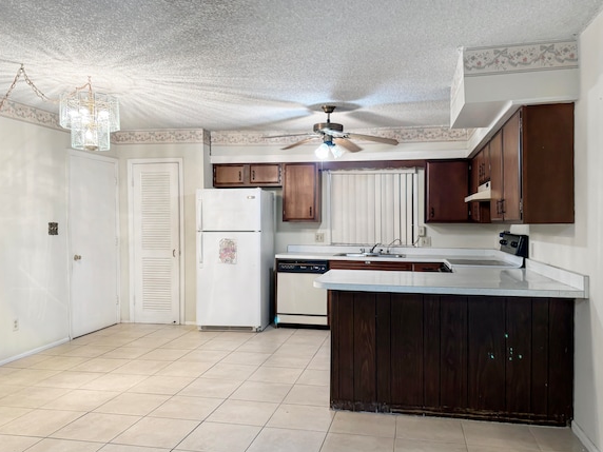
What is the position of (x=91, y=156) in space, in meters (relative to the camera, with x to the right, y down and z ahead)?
(-2.38, -0.79, 5.57)

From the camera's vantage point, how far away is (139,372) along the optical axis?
13.5 feet

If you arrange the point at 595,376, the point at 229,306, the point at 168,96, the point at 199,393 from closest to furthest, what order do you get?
1. the point at 595,376
2. the point at 199,393
3. the point at 168,96
4. the point at 229,306

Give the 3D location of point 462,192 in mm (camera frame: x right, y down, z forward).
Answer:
(1845, -386, 5741)

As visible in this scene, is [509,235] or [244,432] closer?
[244,432]

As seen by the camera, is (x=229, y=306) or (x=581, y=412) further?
(x=229, y=306)

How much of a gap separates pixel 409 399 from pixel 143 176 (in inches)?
167

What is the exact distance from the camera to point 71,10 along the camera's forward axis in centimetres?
259

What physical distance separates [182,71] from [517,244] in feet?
10.2

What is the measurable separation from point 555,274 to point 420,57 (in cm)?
171

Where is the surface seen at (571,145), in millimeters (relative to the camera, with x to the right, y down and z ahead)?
(1586, -469, 2953)

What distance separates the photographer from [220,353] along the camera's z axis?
4.71 meters

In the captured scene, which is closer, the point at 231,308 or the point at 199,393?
the point at 199,393

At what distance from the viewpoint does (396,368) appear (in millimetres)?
3218

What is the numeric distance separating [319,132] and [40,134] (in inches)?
108

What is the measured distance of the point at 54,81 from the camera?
386 centimetres

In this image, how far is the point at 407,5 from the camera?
8.49 ft

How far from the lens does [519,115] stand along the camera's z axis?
10.1 feet

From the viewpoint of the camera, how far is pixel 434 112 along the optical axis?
505cm

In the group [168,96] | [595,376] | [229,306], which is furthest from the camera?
[229,306]

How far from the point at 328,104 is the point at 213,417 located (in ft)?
9.58

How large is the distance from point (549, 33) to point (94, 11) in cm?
254

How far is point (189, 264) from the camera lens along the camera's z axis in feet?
19.6
